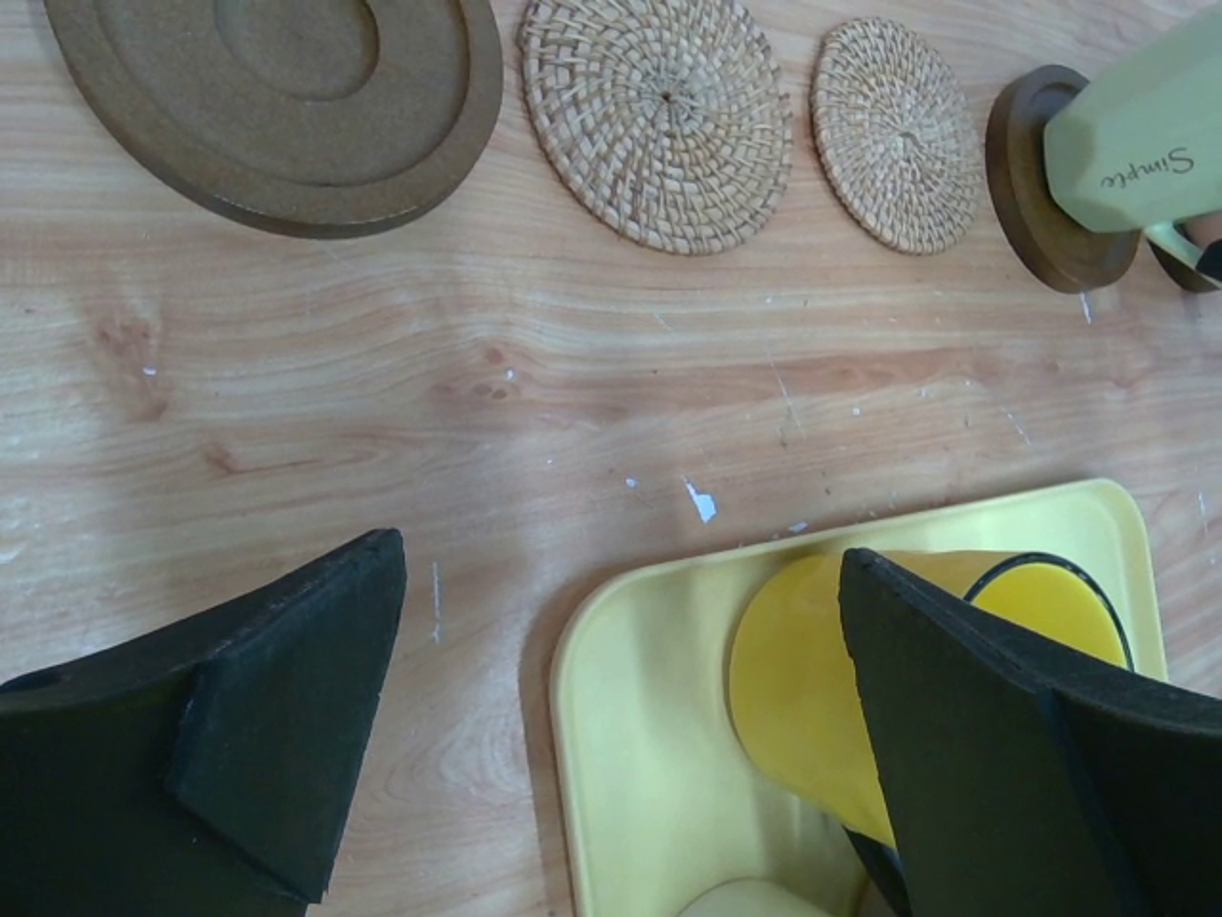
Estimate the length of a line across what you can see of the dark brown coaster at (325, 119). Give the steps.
Real span ≈ 9.7 cm
Opposite edges: (102, 118), (495, 118)
Apparent span = 495 - 102 = 393 px
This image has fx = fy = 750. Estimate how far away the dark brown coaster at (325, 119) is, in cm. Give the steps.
Distance = focal length * real span / apparent span = 750 * 9.7 / 393 = 18.5 cm
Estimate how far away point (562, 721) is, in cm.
21.1
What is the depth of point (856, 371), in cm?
28.9
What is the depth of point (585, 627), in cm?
21.8
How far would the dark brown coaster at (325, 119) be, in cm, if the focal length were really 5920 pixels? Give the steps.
Distance = focal length * real span / apparent span = 5920 * 9.7 / 393 = 146.1 cm
